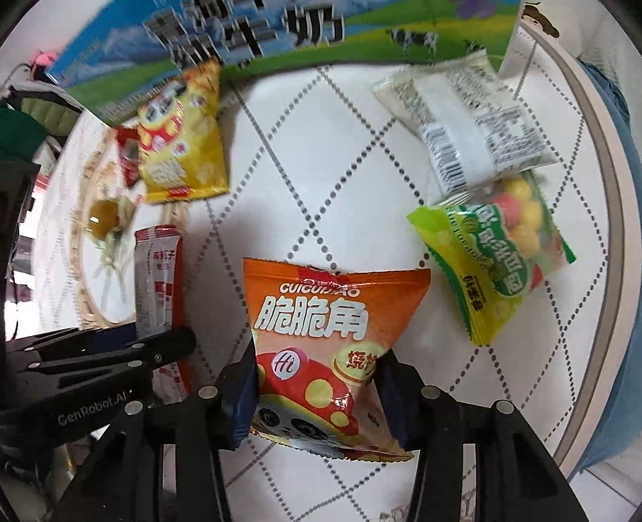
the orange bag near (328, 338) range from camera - 8.9 centimetres
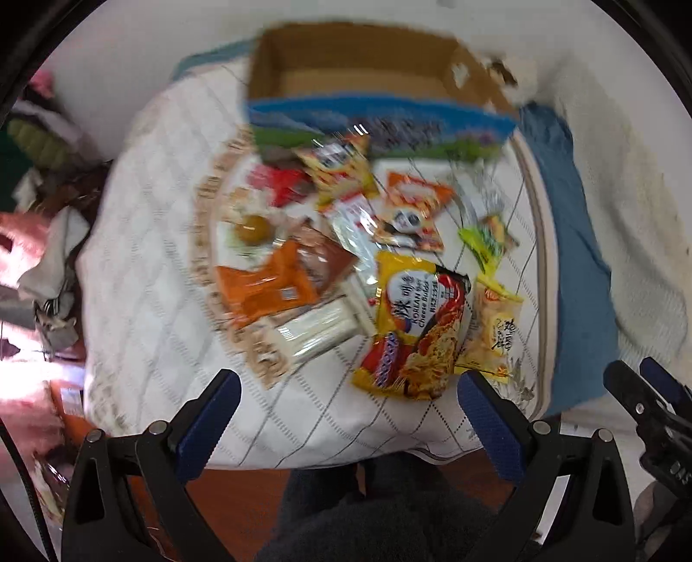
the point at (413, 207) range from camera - 27.6 centimetres
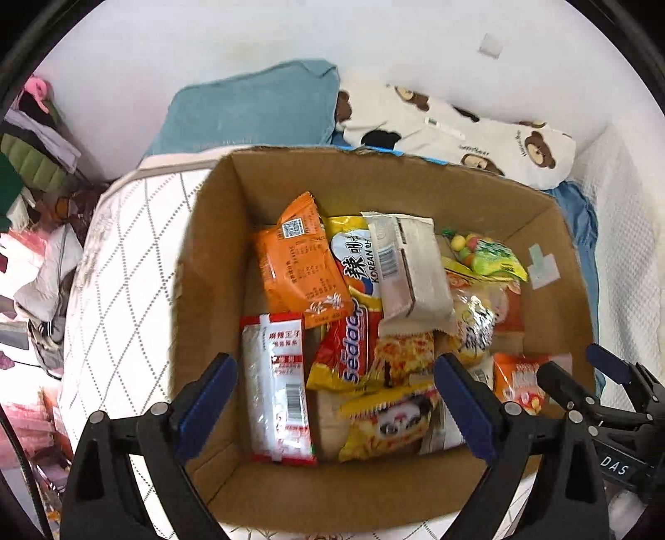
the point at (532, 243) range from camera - 22.9 centimetres
